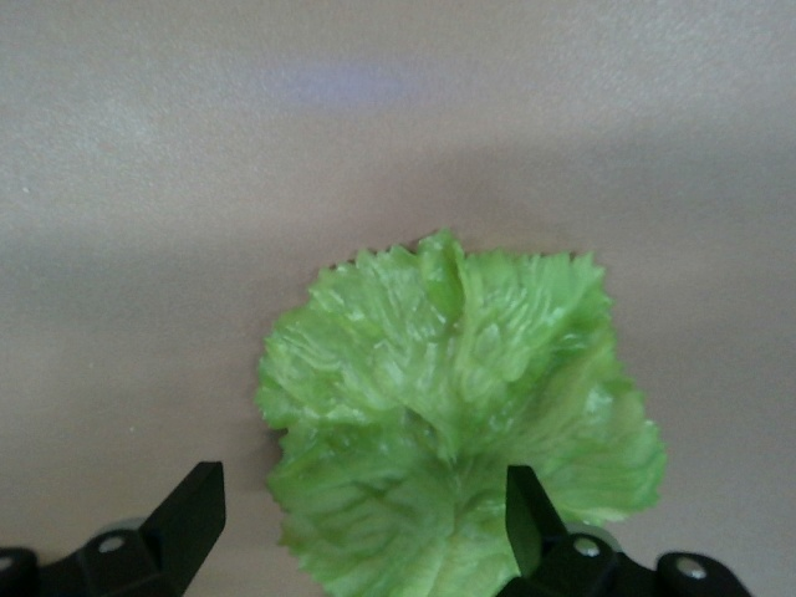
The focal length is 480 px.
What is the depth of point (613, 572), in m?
0.098
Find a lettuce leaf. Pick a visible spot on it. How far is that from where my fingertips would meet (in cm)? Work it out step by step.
Where the fingertips would meet: pixel (369, 475), depth ≈ 16.4 cm
Lettuce leaf: pixel (432, 367), depth ≈ 14.4 cm
Forward = object depth - fingertip depth = 14.4 - 16.4 = -2.0 cm
Right of the fingertips ≈ 2.0 cm
Down from the fingertips ≈ -4.0 cm
Distance = √(forward² + right² + down²) = √((-2.0)² + 2.0² + (-4.0)²) = 4.9 cm
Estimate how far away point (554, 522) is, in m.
0.116
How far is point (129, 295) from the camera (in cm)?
14.8
